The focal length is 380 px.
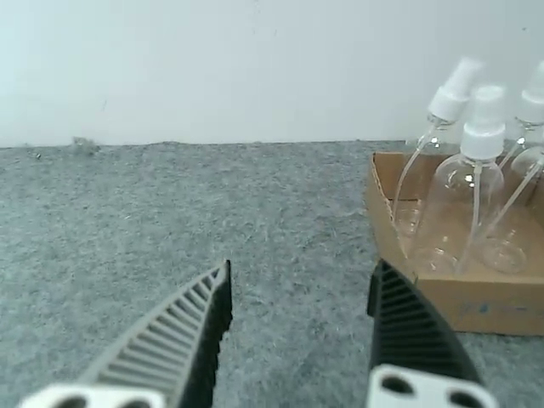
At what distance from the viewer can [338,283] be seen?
0.295 meters

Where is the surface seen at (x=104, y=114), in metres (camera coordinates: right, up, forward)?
(-0.196, 0.108, 0.456)

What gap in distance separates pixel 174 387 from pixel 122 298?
0.228 metres

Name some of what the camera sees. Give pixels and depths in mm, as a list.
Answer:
- box (476, 297): 236 mm
- pale wall (255, 68): 434 mm

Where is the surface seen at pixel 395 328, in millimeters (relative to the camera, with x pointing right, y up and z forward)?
(30, -29, 92)

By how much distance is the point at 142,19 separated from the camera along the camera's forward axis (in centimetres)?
40.0

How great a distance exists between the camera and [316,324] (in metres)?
0.264

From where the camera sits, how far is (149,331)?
91mm

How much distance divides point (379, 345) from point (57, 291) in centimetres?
27.5

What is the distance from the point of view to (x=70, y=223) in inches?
13.90

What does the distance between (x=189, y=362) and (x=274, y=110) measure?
0.409 metres

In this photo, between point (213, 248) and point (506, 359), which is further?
point (213, 248)

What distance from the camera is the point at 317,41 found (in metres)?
0.419

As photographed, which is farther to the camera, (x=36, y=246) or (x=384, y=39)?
(x=384, y=39)

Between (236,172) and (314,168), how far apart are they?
8.8 cm

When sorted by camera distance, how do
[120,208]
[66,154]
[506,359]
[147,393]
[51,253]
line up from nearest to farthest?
[147,393] → [506,359] → [51,253] → [120,208] → [66,154]

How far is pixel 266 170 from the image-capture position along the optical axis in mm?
431

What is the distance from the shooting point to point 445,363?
80mm
